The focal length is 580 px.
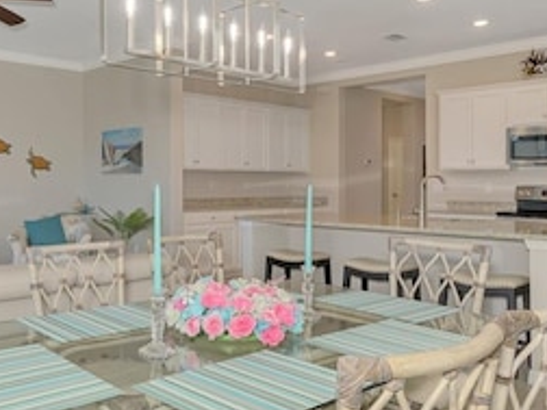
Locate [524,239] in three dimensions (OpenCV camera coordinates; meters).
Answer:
(1.33, 0.18, 3.54)

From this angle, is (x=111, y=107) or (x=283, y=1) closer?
(x=283, y=1)

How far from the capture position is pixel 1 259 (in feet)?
19.8

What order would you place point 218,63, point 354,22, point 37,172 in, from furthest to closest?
point 37,172, point 354,22, point 218,63

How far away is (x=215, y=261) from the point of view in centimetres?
292

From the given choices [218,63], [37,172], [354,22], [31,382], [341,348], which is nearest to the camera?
[31,382]

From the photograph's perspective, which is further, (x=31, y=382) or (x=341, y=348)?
(x=341, y=348)

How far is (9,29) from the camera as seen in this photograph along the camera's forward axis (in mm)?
5141

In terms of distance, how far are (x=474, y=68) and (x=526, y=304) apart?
3.64 m

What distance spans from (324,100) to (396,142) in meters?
1.90

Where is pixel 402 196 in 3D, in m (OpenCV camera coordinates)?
(1.84, -0.16, 9.33)

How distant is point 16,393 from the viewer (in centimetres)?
138

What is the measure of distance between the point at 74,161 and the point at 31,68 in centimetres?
125

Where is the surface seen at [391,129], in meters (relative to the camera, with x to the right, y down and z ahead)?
(1.71, -1.20, 9.38)

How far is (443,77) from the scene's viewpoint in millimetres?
6881

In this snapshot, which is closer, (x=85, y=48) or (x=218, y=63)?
(x=218, y=63)

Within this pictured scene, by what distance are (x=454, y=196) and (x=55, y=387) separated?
6125 millimetres

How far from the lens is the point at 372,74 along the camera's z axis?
292 inches

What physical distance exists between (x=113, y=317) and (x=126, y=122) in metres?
4.67

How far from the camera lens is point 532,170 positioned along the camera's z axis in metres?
6.51

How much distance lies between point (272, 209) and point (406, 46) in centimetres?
265

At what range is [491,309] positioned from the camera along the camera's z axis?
398 cm

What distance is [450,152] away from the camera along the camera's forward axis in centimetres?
678
